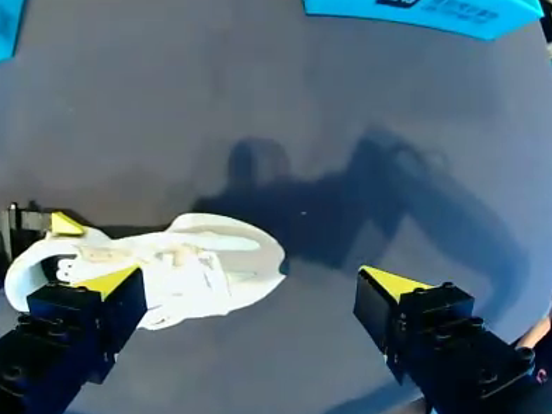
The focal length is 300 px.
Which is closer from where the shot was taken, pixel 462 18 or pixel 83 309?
pixel 83 309

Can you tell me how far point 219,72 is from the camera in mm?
303

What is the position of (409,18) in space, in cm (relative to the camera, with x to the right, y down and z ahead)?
(19.2, -24.9, 31.7)

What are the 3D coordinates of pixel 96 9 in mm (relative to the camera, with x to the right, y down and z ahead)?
(-227, -244, 260)

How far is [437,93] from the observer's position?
35.8 centimetres

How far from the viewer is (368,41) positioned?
0.329 meters

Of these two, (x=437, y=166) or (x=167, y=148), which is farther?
(x=437, y=166)

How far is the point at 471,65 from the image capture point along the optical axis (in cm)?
36.6

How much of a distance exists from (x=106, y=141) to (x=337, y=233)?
294 millimetres

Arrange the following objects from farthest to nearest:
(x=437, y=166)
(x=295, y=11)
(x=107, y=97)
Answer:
(x=437, y=166) > (x=295, y=11) > (x=107, y=97)

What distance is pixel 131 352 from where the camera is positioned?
1.077 ft

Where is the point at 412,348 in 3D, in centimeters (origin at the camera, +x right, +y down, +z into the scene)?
(4.0, 4.2, 7.3)

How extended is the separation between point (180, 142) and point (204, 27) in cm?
14.1

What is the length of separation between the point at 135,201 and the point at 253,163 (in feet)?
0.462

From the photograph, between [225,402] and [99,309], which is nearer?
[99,309]

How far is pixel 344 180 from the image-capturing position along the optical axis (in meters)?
0.347

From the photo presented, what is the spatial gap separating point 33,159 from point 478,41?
70.4 centimetres

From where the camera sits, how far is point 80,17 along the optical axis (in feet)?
0.844

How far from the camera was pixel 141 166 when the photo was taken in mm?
302

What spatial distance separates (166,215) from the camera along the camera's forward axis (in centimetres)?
31.5

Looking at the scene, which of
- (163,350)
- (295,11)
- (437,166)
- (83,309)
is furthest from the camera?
(437,166)

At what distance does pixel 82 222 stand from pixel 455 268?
1.737ft

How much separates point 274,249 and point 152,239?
0.116 metres
